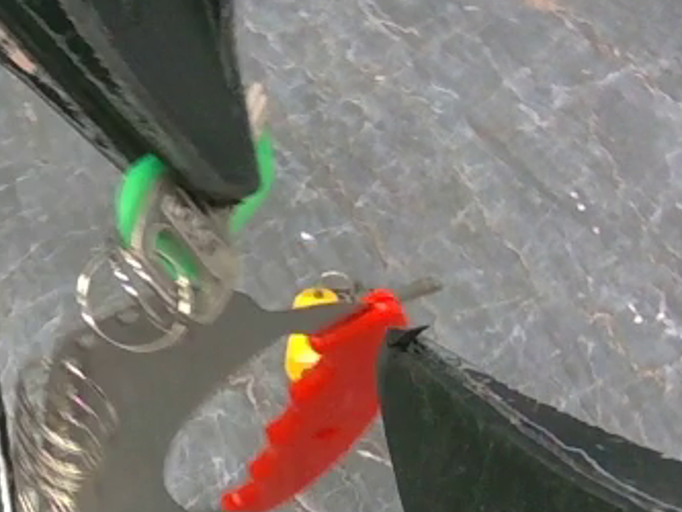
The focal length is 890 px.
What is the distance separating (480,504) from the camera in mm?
113

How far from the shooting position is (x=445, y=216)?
454mm

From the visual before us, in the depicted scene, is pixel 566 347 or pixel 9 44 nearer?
pixel 9 44

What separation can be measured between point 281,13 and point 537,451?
1.464ft

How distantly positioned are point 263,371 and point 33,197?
0.15 m

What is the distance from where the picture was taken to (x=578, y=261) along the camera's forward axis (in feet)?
1.47

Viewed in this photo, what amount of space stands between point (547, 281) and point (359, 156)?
0.11 metres

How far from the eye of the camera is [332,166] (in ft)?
1.52

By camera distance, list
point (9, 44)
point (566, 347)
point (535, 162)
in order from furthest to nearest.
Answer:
point (535, 162) → point (566, 347) → point (9, 44)

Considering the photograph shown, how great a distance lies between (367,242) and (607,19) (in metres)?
0.19

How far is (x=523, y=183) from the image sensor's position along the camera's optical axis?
0.47 metres

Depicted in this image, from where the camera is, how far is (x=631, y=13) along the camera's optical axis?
526 mm

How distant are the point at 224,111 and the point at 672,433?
1.037 feet

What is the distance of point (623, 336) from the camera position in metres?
0.43

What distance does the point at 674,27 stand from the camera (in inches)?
20.55

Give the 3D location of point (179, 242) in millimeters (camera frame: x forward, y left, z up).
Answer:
(145, 27, 2)

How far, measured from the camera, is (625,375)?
1.380 ft

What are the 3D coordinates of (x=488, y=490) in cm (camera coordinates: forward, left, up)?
(11.0, -1.6, -2.7)

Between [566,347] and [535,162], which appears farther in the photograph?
[535,162]

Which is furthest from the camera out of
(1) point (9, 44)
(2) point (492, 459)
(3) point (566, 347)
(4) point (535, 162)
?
(4) point (535, 162)

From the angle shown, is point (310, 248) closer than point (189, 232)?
No

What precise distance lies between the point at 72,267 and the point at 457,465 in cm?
33.7

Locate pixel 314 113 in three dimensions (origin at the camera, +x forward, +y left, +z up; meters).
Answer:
(0.479, 0.016, 0.075)
